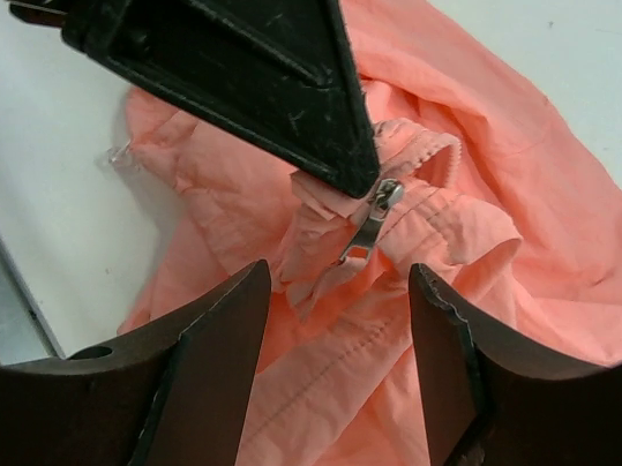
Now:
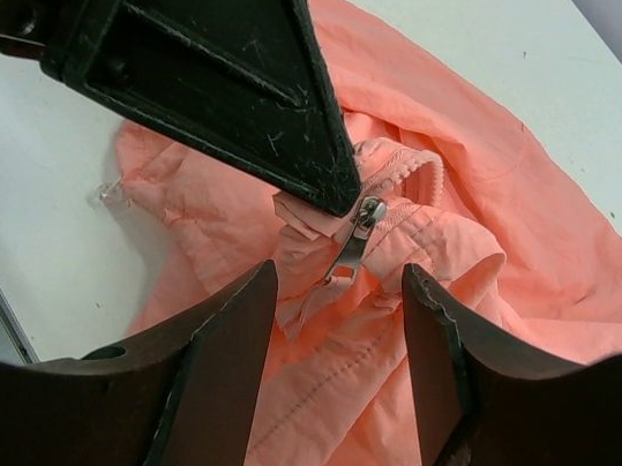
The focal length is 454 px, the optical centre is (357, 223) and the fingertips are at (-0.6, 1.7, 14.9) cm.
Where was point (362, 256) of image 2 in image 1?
[377, 238]
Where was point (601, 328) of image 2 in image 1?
[618, 311]
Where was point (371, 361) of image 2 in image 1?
[383, 340]
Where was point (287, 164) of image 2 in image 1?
[308, 144]
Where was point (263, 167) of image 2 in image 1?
[283, 147]
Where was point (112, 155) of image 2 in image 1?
[122, 117]
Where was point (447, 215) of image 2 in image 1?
[464, 198]
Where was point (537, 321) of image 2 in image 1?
[552, 301]
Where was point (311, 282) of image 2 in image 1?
[325, 262]
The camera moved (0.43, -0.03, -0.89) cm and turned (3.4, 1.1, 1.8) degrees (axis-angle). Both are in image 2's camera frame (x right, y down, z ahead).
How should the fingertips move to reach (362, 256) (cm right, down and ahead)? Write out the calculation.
In image 1: (377, 238)
Lens distortion: small
Corrected for the turn = (377, 238) rotated by (-3.4, -1.1, -1.8) degrees = (369, 265)
Disparity in y = 265 - 256 = 9 px, too small to triangulate
Depth by eye ≈ 15.6 cm
Right of the camera = (x - centre x) · depth / focal length = (362 - 357) · 15.6 / 454 = 0.2 cm
Down from the camera = (y - centre y) · depth / focal length = (256 - 223) · 15.6 / 454 = 1.1 cm
Offset = (right, down, depth) - fingertips = (0.2, 1.1, 15.6) - (-0.6, 1.7, 14.9) = (0.8, -0.6, 0.7) cm
Would the fingertips close on that exact spot? maybe
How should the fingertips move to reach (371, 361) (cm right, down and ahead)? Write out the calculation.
In image 1: (383, 340)
Lens distortion: small
Corrected for the turn = (383, 340) rotated by (-3.4, -1.1, -1.8) degrees = (379, 368)
Disparity in x = 379 - 371 = 8 px, too small to triangulate
Depth by eye ≈ 17.2 cm
Right of the camera = (x - centre x) · depth / focal length = (371 - 357) · 17.2 / 454 = 0.5 cm
Down from the camera = (y - centre y) · depth / focal length = (361 - 223) · 17.2 / 454 = 5.2 cm
Offset = (right, down, depth) - fingertips = (0.5, 5.2, 17.2) - (-0.6, 1.7, 14.9) = (1.1, 3.5, 2.3) cm
Would the fingertips close on that exact spot? no
